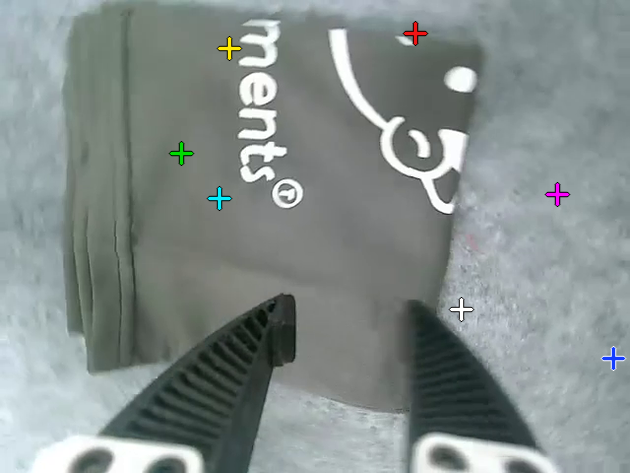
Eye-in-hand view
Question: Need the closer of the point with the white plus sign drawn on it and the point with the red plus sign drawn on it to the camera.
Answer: the point with the red plus sign drawn on it

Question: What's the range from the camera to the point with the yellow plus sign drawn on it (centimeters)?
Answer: 19.1 centimetres

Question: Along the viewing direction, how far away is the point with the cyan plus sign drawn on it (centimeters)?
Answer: 20.8 centimetres

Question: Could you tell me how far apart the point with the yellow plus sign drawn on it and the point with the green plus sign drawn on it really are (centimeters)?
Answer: 5.1 centimetres

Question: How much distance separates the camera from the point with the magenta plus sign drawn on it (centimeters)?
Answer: 19.7 centimetres

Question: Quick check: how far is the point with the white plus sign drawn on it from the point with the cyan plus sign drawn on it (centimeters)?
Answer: 12.8 centimetres

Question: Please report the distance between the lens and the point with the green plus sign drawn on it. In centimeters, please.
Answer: 20.6 centimetres

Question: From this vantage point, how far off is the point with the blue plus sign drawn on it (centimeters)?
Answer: 21.6 centimetres

